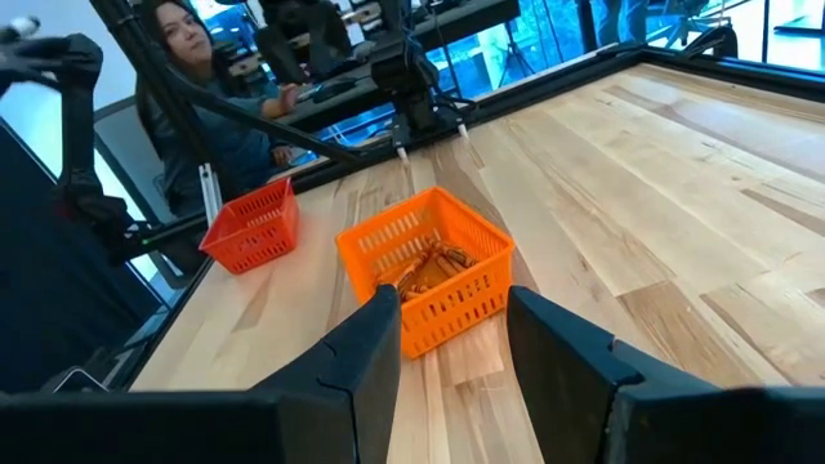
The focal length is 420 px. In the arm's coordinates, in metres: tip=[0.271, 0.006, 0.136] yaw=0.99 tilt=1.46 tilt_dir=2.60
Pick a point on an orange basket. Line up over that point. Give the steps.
Orange basket: at (382, 244)
Going straight down, the gripper lands: below the image
Error right in the image ≈ -0.090 m
Error up in the image ≈ 0.269 m
Image right, in the arm's axes = (cos(yaw), sin(yaw)) = (cos(0.99), sin(0.99)) = (0.549, 0.836)
Image up, in the arm's axes = (-sin(yaw), cos(yaw)) = (-0.836, 0.549)
Move = error right × image right + error up × image up = -0.090 × (0.549, 0.836) + 0.269 × (-0.836, 0.549) = (-0.274, 0.072) m
New position = tip + move = (0.271, 0.006) + (-0.274, 0.072) = (-0.003, 0.078) m
Distance to move = √((-0.274)² + 0.072²) = 0.283 m
Lined up to begin with (within 0.02 m)? 0.283 ≥ 0.02, so no
